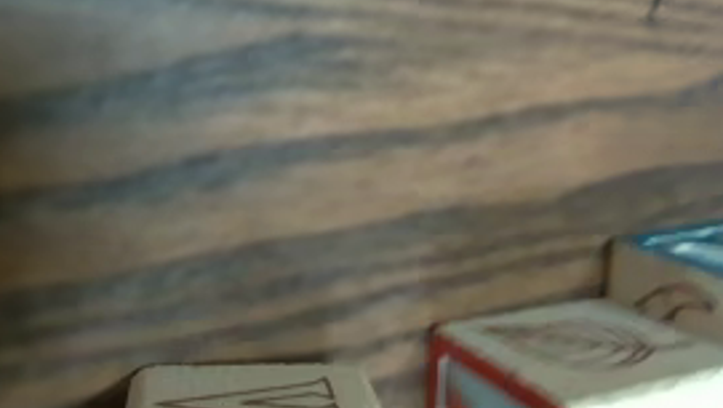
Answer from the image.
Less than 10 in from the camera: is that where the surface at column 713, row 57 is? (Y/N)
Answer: Y.
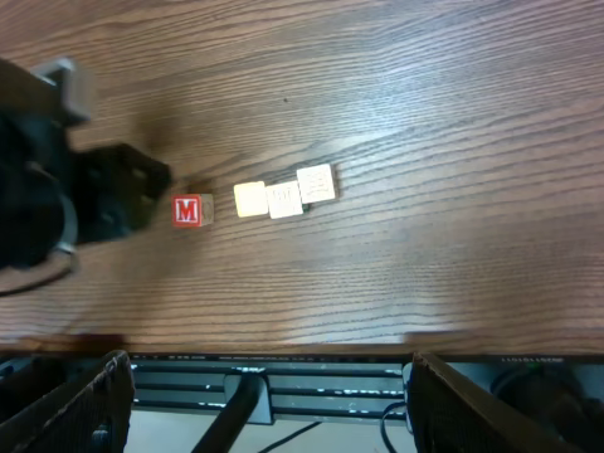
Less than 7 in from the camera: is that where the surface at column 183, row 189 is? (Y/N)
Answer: N.
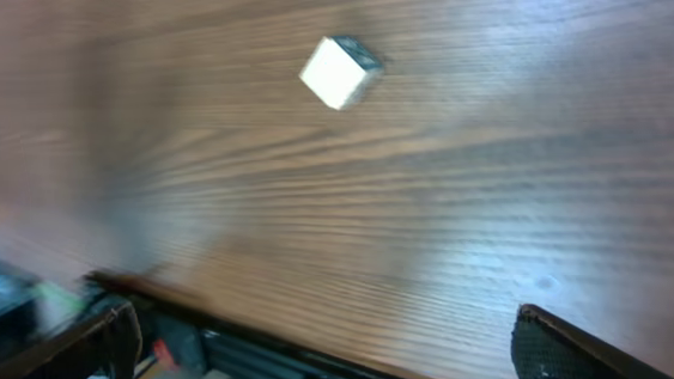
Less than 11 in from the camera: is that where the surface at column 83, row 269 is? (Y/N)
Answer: N.
